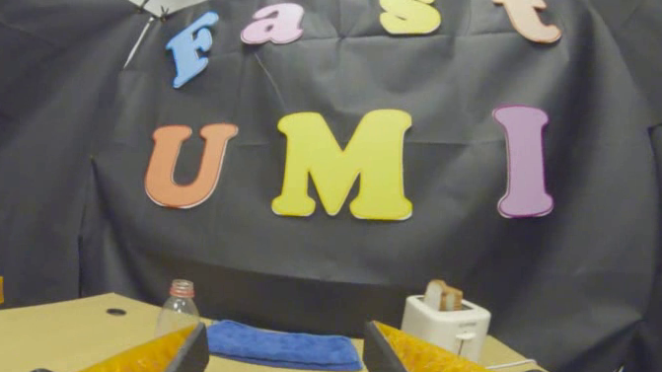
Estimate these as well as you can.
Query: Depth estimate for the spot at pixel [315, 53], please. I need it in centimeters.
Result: 88.5 cm
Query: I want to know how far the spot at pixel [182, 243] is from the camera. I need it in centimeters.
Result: 84.2 cm
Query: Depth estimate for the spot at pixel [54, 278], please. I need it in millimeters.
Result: 769 mm
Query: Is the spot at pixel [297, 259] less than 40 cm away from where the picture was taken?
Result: no
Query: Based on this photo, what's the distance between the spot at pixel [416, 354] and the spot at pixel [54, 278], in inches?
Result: 47.3 in
